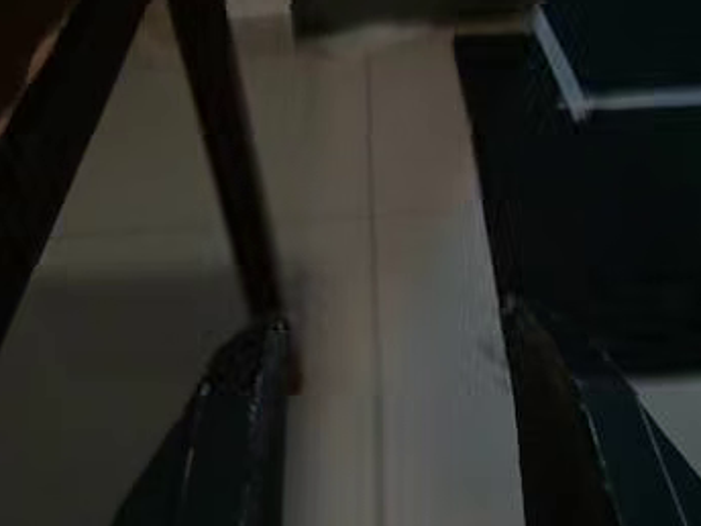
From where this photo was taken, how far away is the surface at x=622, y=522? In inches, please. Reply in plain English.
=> Seen from the camera, the surface at x=622, y=522 lies at a depth of 3 in.
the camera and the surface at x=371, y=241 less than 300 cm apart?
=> Yes.
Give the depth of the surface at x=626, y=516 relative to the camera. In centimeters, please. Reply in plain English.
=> Along the camera's viewing axis, the surface at x=626, y=516 is 7 cm out.
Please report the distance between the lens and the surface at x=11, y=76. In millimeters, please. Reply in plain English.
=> Seen from the camera, the surface at x=11, y=76 lies at a depth of 311 mm.
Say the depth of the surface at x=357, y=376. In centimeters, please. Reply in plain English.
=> The z-distance from the camera to the surface at x=357, y=376 is 104 cm.
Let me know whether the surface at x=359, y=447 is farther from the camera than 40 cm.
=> Yes.
